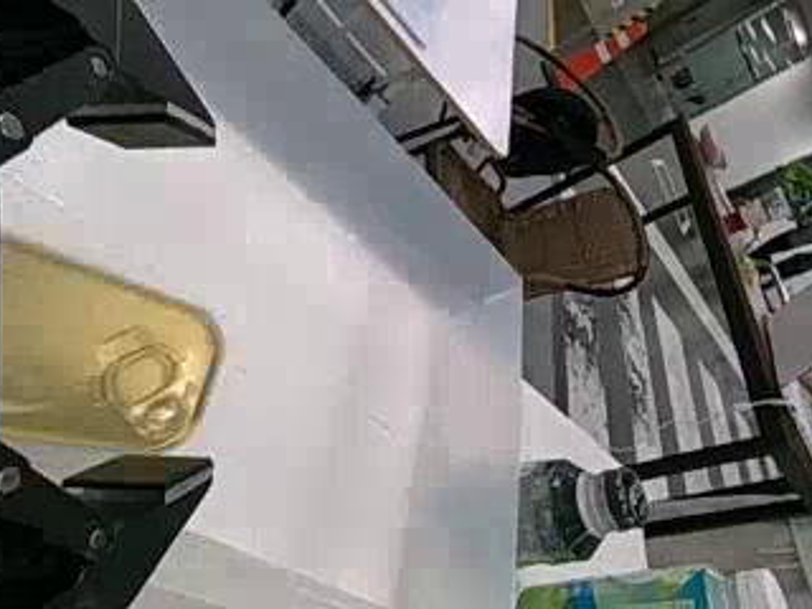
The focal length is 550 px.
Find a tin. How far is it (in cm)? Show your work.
Location: (112, 353)
Edge pixels: (101, 448), (112, 274)
Apparent size = √((112 − 101)² + (448 − 274)²) = 174 px
Physical size ≈ 7.9 cm
Depth = focal length × physical size / apparent size = 550 × 7.9 / 174 = 25.0 cm
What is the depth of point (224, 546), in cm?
25.8
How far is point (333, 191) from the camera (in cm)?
38.6
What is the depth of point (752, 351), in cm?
118.9
